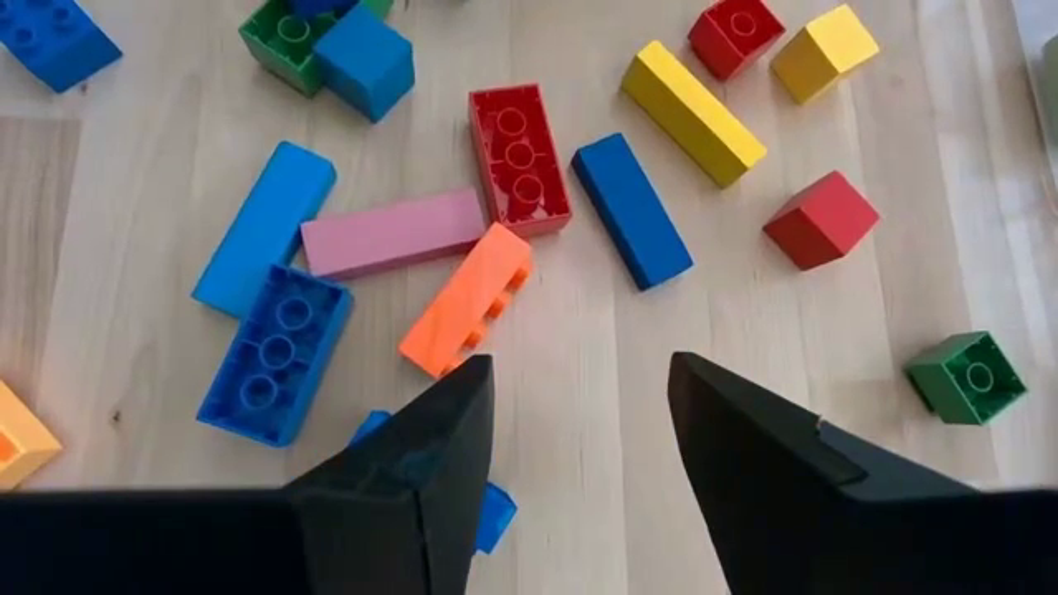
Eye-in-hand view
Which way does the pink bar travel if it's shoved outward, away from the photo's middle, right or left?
left
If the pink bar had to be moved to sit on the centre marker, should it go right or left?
right
